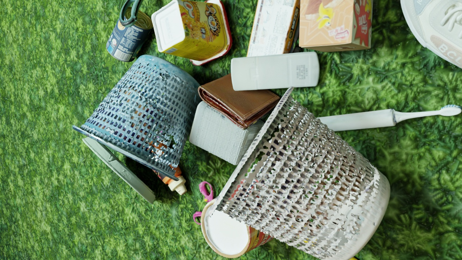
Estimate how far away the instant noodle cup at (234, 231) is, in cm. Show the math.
Edges: (199, 184), (266, 242)
Actual size ≈ 16.8 cm
Size in the image = √((266 - 199)² + (242 - 184)²) = 89 px
Focal length ≈ 330 px
Depth = focal length × actual size / size in the image = 330 × 16.8 / 89 = 62.3 cm
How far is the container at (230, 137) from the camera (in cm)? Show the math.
Edges: (193, 117), (254, 138)
Actual size ≈ 12.4 cm
Size in the image = √((254 - 193)² + (138 - 117)²) = 65 px
Depth = focal length × actual size / size in the image = 330 × 12.4 / 65 = 63.0 cm
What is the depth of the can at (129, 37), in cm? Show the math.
Edges: (141, 11), (115, 58)
Actual size ≈ 13.0 cm
Size in the image = √((141 - 115)² + (58 - 11)²) = 54 px
Depth = focal length × actual size / size in the image = 330 × 13.0 / 54 = 79.4 cm
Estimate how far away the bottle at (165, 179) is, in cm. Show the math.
Edges: (149, 142), (182, 194)
Actual size ≈ 14.6 cm
Size in the image = √((182 - 149)² + (194 - 142)²) = 62 px
Depth = focal length × actual size / size in the image = 330 × 14.6 / 62 = 77.7 cm
